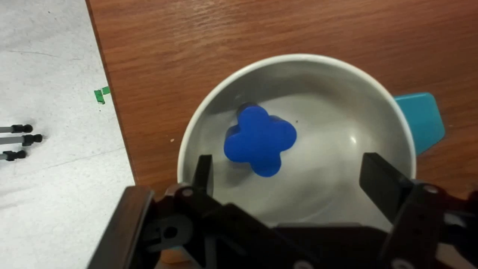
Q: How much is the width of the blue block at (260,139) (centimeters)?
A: Maybe 3.6 centimeters.
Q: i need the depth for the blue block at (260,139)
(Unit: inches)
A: Roughly 6.9 inches.
